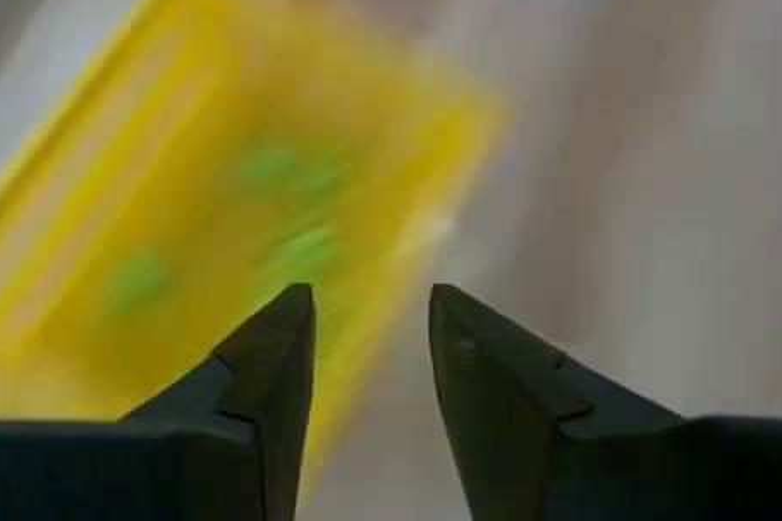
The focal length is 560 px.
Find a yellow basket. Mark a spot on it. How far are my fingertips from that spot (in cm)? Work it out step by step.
Where the fingertips would meet: pixel (378, 313), depth ≈ 11.0 cm
Yellow basket: pixel (238, 71), depth ≈ 21.4 cm
Ahead = object depth − fingertip depth = 21.4 − 11.0 = 10.4 cm
Right of the fingertips ≈ -4.4 cm
Down from the fingertips ≈ -7.5 cm
Straight-line distance = √(ahead² + right² + down²) = √(10.4² + (-4.4)² + (-7.5)²) = 13.6 cm
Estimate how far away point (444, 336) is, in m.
0.094
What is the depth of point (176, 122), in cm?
20.6
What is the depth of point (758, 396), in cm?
19.8
